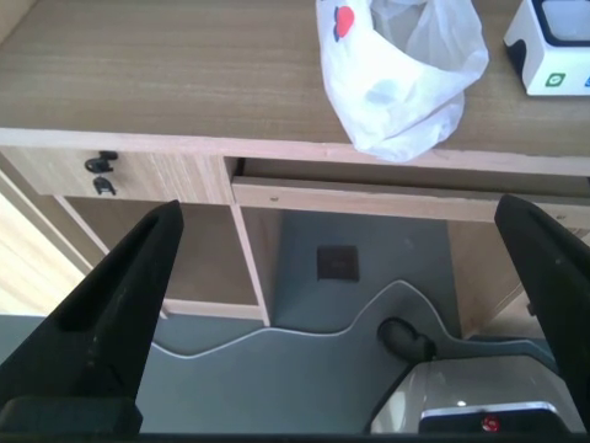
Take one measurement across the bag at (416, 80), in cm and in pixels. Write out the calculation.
Actual span ≈ 15.3 cm
Edges: (325, 80), (475, 80)
Span in the image = 475 − 325 = 150 px
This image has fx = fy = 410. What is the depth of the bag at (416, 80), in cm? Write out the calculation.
Depth = focal length × actual span / span in the image = 410 × 15.3 / 150 = 41.8 cm
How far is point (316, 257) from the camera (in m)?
1.173
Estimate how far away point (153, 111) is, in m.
0.478
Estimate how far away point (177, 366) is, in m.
1.020
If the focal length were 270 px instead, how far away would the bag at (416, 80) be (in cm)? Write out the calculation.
Depth = focal length × actual span / span in the image = 270 × 15.3 / 150 = 27.5 cm
